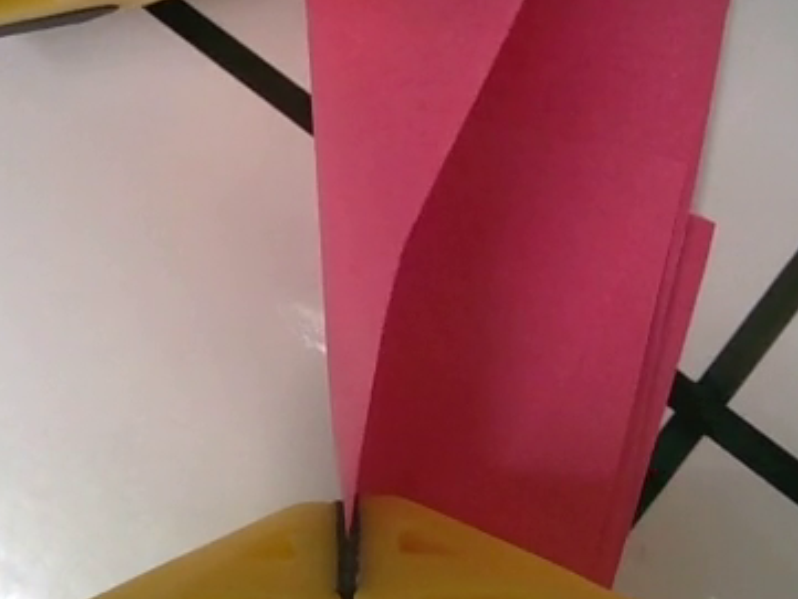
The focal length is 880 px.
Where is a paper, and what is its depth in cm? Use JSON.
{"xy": [516, 34], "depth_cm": 10.0}
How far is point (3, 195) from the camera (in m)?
0.11
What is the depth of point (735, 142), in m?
0.10
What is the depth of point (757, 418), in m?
0.10
